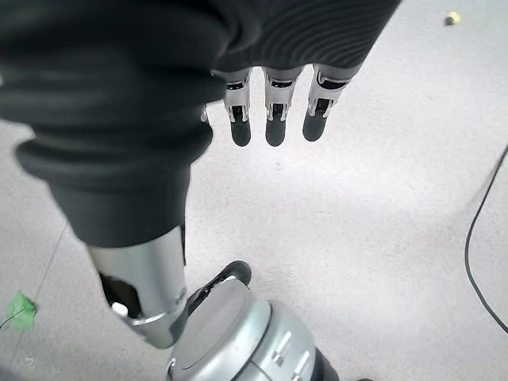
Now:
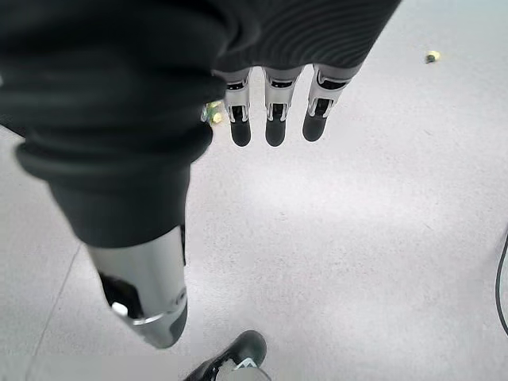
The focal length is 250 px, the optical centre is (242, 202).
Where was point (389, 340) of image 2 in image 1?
[357, 277]
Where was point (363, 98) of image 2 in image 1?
[375, 55]
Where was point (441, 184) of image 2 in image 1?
[432, 148]
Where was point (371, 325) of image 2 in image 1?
[344, 264]
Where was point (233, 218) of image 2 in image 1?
[234, 163]
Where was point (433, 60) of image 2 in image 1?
[451, 23]
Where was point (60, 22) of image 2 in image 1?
on the gripper
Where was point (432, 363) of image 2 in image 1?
[391, 298]
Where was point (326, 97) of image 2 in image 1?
on the gripper
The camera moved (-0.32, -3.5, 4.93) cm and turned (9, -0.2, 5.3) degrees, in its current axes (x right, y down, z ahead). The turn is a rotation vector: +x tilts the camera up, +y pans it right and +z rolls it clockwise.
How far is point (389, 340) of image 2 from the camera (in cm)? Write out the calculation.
Match in image 1: (357, 277)
Lens distortion: small
With the camera's turn undone = (357, 277) rotated by (-9, 0.2, -5.3) degrees = (374, 310)
Shift in y = 310 - 340 = -30 px
Pixels from centre = 310 - 202 = 108 px
Depth = (focal length * move down - pixels from centre * move ahead) / shift = (250 * (-3.5) - 108 * 4.93) / (-30) = (-875 - 532.44) / (-30) = -1407.44 / (-30) = 46.9 cm
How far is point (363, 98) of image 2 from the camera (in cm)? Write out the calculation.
Match in image 1: (375, 55)
Lens distortion: small
With the camera's turn undone = (375, 55) rotated by (-9, 0.2, -5.3) degrees = (354, 93)
Shift in x = 354 - 363 = -9 px, too small to triangulate
Depth by eye: about 68.3 cm
